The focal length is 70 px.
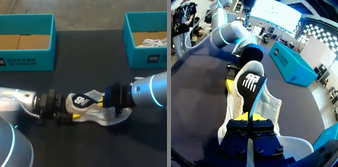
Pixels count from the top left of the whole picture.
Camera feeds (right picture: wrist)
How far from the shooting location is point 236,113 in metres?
0.119

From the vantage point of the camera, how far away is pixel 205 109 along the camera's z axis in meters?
0.163

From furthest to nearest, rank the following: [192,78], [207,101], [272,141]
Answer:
1. [192,78]
2. [207,101]
3. [272,141]

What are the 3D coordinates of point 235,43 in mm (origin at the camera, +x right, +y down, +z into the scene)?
(-95, -204, 323)

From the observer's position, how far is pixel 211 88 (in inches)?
8.38

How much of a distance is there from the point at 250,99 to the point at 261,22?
6.160m

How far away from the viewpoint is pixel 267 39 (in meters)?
4.170

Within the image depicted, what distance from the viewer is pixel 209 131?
129 millimetres

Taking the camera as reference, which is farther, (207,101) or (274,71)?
(274,71)

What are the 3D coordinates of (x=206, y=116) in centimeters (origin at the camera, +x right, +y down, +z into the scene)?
(-12.7, 9.0, 15.1)

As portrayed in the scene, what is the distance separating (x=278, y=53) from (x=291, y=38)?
6.698 m

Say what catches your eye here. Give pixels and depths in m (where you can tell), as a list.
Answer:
- shoe (272, 104)
- black insole (251, 85): 0.128 m

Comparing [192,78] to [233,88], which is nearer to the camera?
[233,88]

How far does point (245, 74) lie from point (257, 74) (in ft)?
0.119

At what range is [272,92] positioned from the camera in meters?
0.306

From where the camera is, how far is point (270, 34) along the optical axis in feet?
15.904

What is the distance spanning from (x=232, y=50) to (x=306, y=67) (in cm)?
63.1

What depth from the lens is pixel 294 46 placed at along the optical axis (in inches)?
212.19
